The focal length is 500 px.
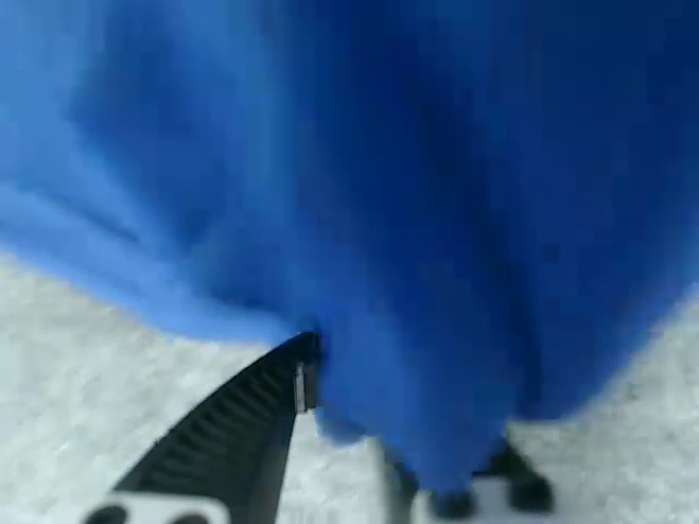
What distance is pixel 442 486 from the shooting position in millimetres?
81

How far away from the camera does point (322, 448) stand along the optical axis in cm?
17.2

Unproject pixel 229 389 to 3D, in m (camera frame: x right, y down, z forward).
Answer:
(-0.023, 0.027, 0.104)

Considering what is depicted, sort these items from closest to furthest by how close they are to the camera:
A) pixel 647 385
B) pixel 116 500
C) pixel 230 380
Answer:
pixel 116 500 → pixel 230 380 → pixel 647 385

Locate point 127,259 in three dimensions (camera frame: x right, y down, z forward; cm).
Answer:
(-6.2, 0.0, 14.4)

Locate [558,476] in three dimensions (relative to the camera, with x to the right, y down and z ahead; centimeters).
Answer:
(8.3, 8.4, 19.1)

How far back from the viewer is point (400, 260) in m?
0.12

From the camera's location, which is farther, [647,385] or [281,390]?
[647,385]

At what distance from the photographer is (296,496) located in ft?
0.62

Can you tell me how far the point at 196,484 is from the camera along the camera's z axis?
8.2cm

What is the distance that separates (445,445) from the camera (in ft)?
0.30

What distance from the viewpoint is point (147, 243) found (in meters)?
0.14

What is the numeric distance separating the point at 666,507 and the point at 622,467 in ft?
0.15

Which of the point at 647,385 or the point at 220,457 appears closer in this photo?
the point at 220,457

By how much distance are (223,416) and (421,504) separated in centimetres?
4.2

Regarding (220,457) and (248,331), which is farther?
(248,331)

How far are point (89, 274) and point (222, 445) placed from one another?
8.0 centimetres

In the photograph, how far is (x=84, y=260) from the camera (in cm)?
14.5

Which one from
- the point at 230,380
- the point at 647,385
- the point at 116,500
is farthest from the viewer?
the point at 647,385

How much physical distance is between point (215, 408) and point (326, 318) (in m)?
0.04

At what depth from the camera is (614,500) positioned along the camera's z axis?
0.20m

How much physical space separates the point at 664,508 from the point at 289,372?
0.20m

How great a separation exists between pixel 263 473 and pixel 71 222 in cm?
9.9
